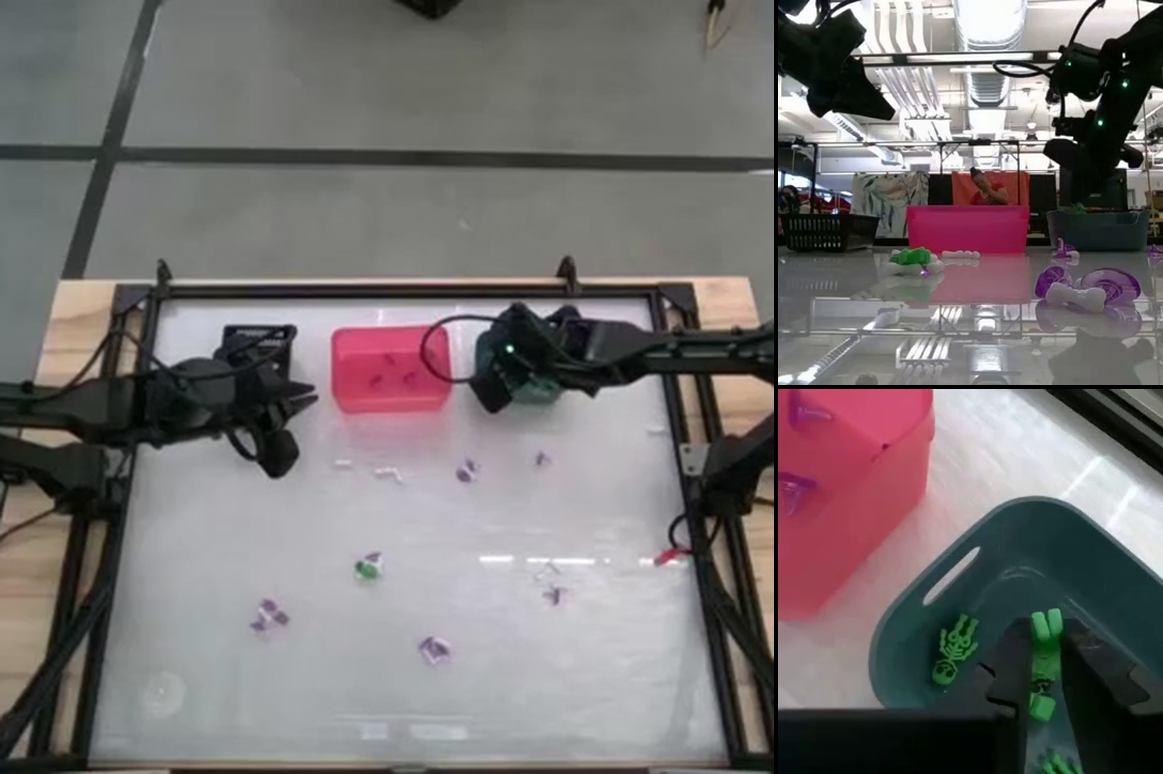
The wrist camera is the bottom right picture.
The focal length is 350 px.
Distance between end-effector fingertips and the teal bin located at (1161, 620)? Answer in a sentence. -> The separation between the fingertips and the teal bin located at (1161, 620) measures 2.7 in.
